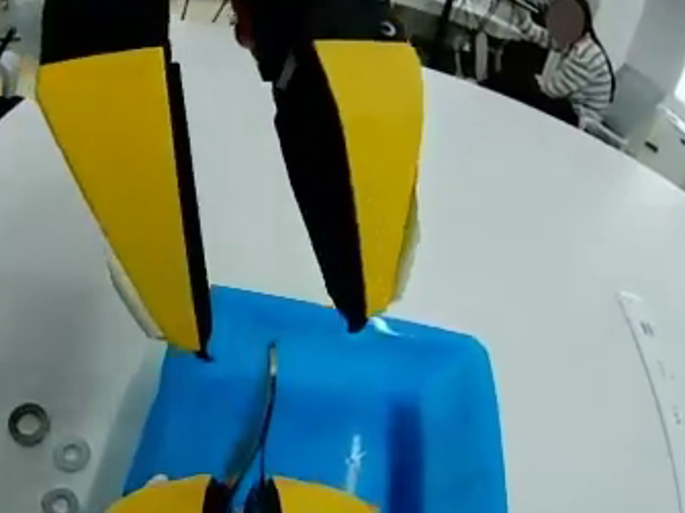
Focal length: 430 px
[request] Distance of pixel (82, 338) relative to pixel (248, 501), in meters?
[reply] About 0.109 meters.
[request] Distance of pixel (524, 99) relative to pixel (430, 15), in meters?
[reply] About 0.620 meters.
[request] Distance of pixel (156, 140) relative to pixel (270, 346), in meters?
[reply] About 0.120 meters.
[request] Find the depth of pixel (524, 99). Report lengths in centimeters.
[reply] About 184.3 centimeters.
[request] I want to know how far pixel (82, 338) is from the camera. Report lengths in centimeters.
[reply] About 17.4 centimeters.
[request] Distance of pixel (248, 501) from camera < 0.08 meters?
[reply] No.
